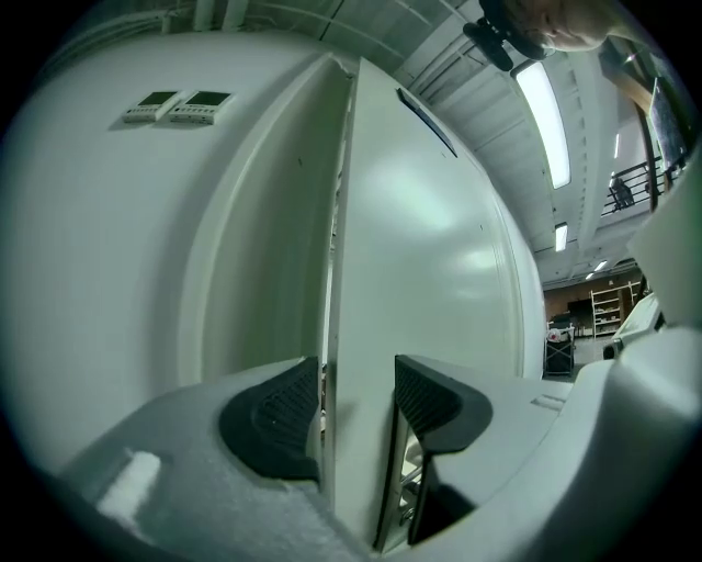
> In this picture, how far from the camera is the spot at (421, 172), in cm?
I'd estimate 19.2 cm.
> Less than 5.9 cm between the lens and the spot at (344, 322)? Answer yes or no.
no
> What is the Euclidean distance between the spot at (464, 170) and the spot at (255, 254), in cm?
Looks like 63.6 cm.
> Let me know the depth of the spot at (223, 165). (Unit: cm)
I'd estimate 12.9 cm.
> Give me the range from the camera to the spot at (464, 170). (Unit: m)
The depth is 0.432 m.
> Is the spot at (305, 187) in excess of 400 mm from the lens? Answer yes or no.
no
